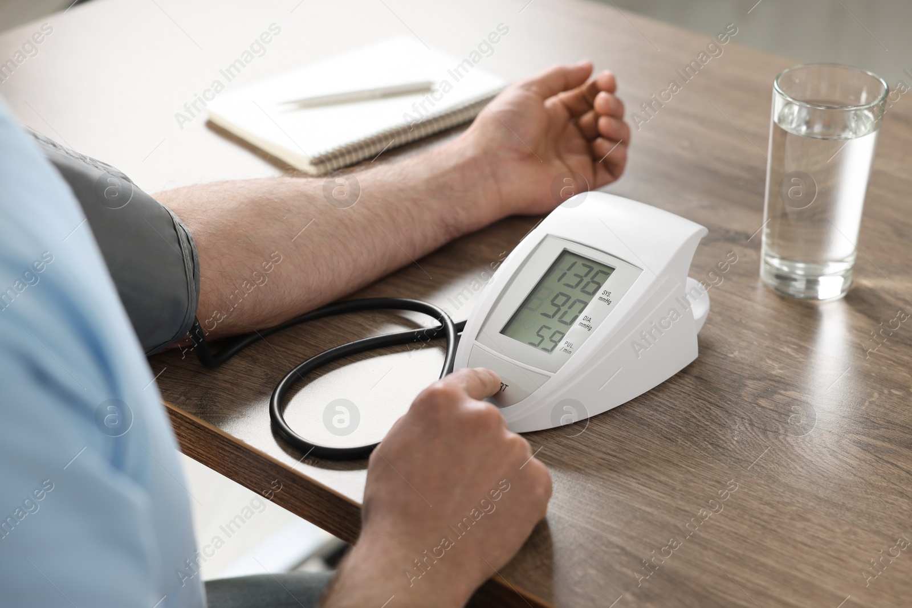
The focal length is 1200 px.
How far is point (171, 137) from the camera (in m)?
0.816
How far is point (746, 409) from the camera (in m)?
0.578
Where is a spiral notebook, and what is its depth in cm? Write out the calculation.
Position in the image: (355, 120)
Endpoints: (215, 123), (503, 79)
Span in pixels = sqrt((503 - 215)**2 + (123 - 79)**2) = 291 px
True span ~ 20.1 cm
Depth = focal length * true span / span in pixels = 1200 * 20.1 / 291 = 82.9 cm
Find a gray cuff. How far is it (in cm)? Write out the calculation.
Position in the image: (135, 246)
Endpoints: (29, 129), (186, 332)
Span in pixels = sqrt((186 - 29)**2 + (332 - 129)**2) = 257 px
True span ~ 12.8 cm
Depth = focal length * true span / span in pixels = 1200 * 12.8 / 257 = 59.8 cm
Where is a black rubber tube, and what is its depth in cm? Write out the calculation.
Position in the image: (333, 355)
Endpoints: (207, 366), (464, 323)
Span in pixels = sqrt((464 - 207)**2 + (366 - 323)**2) = 261 px
True span ~ 13.4 cm
Depth = focal length * true span / span in pixels = 1200 * 13.4 / 261 = 61.6 cm
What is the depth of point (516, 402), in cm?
57.1
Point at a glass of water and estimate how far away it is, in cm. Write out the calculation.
Position in the image: (818, 177)
Endpoints: (802, 297), (834, 64)
Span in pixels = sqrt((834 - 802)**2 + (297 - 64)**2) = 235 px
True span ~ 12.5 cm
Depth = focal length * true span / span in pixels = 1200 * 12.5 / 235 = 63.8 cm
